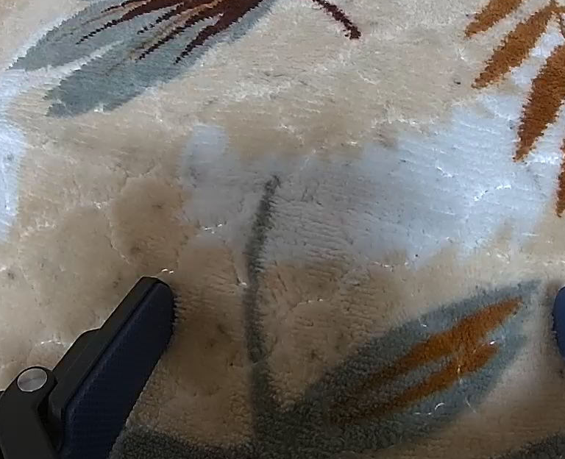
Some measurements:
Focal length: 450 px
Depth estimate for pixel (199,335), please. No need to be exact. Approximately 4 in
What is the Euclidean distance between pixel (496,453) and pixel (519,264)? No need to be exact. Approximately 2 in
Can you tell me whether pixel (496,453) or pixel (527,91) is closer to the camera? Pixel (496,453)
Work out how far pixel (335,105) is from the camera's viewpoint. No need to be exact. Approximately 5 in
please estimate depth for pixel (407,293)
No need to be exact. Approximately 4 in
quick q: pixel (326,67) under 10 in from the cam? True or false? True
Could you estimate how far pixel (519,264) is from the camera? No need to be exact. Approximately 4 in
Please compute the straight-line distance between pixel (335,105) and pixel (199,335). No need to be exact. Approximately 3 in
